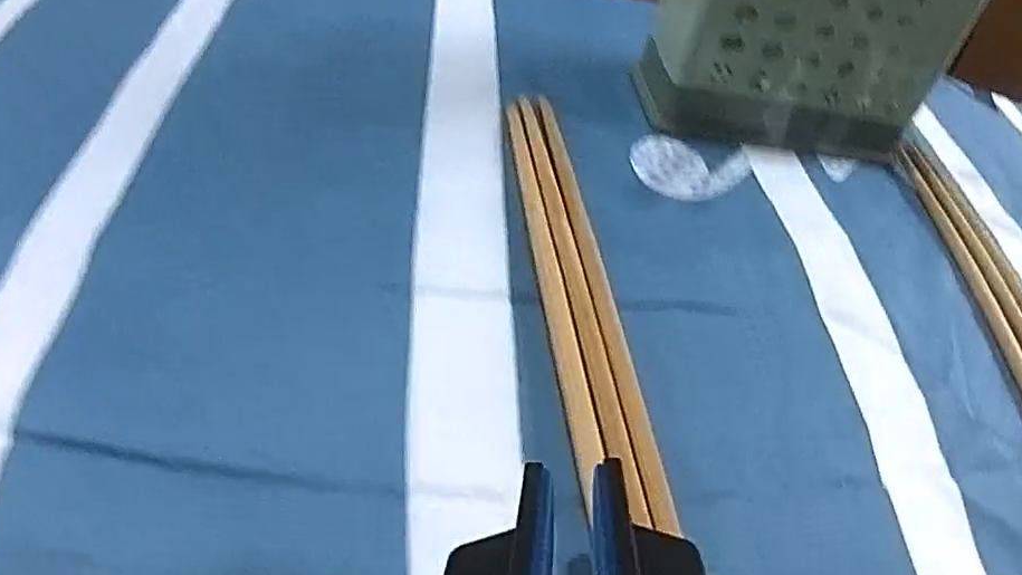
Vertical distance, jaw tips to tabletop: 2.8 cm.
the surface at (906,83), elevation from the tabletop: 4.5 cm.
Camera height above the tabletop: 14.7 cm.
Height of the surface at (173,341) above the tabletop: 0.0 cm.
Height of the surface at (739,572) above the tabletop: 0.0 cm.
